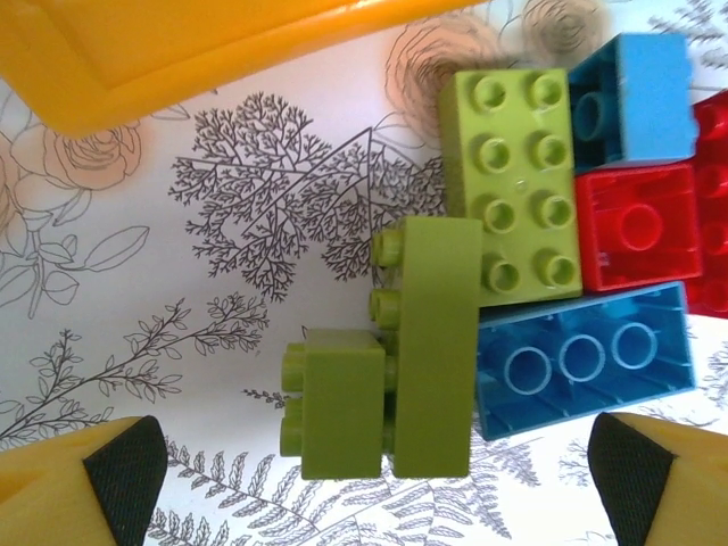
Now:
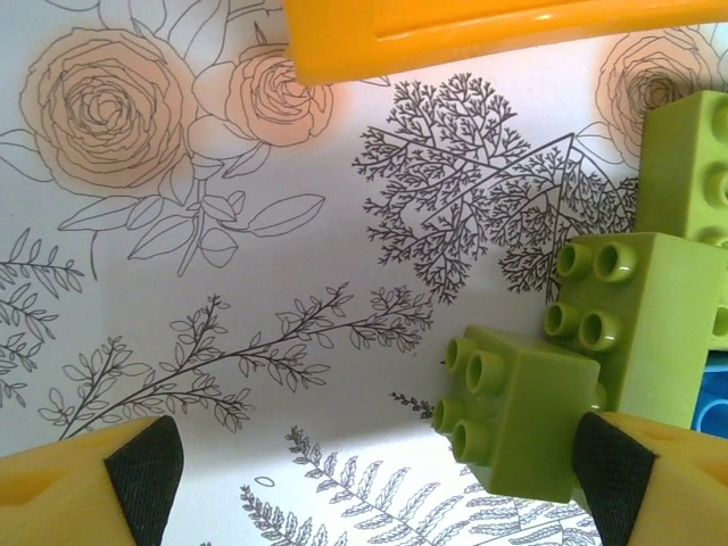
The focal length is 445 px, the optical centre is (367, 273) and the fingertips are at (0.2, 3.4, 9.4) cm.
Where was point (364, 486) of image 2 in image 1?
[234, 477]
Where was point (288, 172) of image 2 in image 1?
[111, 211]
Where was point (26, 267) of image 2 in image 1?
out of view
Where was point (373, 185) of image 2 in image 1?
[191, 209]
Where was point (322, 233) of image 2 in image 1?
[152, 259]
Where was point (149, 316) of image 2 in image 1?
[10, 358]
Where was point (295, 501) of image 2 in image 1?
[173, 500]
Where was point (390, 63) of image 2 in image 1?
[138, 107]
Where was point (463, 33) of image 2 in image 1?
[200, 67]
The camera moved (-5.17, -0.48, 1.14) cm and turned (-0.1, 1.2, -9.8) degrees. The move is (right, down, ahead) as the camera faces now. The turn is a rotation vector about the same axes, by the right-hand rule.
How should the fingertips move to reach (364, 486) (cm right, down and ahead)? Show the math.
In image 1: (234, 477)
Lens distortion: small
Without the rotation = (234, 477) rotated by (0.1, -1.2, 9.8) degrees = (191, 451)
Parallax in x = 191 - 364 = -173 px
Pixels from centre = 191 - 367 = -176 px
Depth = (focal length * move right - pixels from centre * move ahead) / parallax = (445 * (-5.17) - (-176) * 1.14) / (-173) = (-2300.65 - (-200.64)) / (-173) = -2100.01 / (-173) = 12.1 cm
Right of the camera = (x - centre x) * depth / focal length = (364 - 367) * 12.1 / 445 = -0.1 cm
Down from the camera = (y - centre y) * depth / focal length = (486 - 273) * 12.1 / 445 = 5.8 cm
Offset = (right, down, depth) - fingertips = (-0.1, 5.8, 12.1) - (0.2, 3.4, 9.4) = (-0.3, 2.4, 2.7) cm
Between the fingers? no
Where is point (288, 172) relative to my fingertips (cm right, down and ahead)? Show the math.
In image 1: (111, 211)
Lens distortion: small
Without the rotation = (111, 211) rotated by (0.1, -1.2, 9.8) degrees = (113, 165)
Parallax in x = 113 - 288 = -175 px
Pixels from centre = 113 - 367 = -254 px
Depth = (focal length * move right - pixels from centre * move ahead) / parallax = (445 * (-5.17) - (-254) * 1.14) / (-175) = (-2300.65 - (-289.56)) / (-175) = -2011.09 / (-175) = 11.5 cm
Right of the camera = (x - centre x) * depth / focal length = (288 - 367) * 11.5 / 445 = -2.0 cm
Down from the camera = (y - centre y) * depth / focal length = (172 - 273) * 11.5 / 445 = -2.6 cm
Offset = (right, down, depth) - fingertips = (-2.0, -2.6, 11.5) - (0.2, 3.4, 9.4) = (-2.2, -6.0, 2.1) cm
Between the fingers? no
